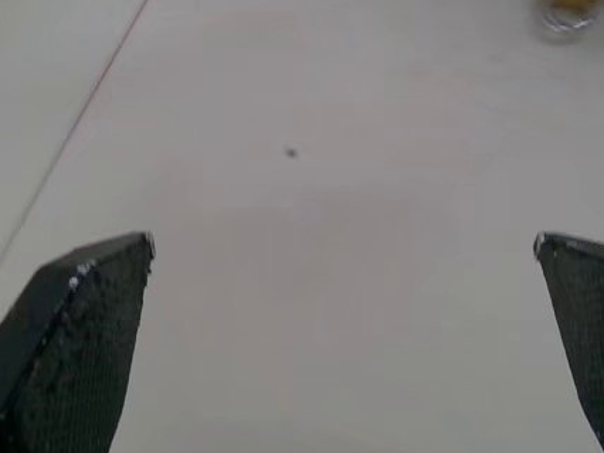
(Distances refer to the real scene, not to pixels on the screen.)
1. How distant is the spot at pixel 58,191 from the spot at pixel 56,290? Roughly is fine.
0.17 m
2. Is the spot at pixel 579,282 farther from the camera than the spot at pixel 58,191? Reply YES or NO.
NO
3. What's the depth of the spot at pixel 56,290 in this frame? Roughly is fine.
0.07 m
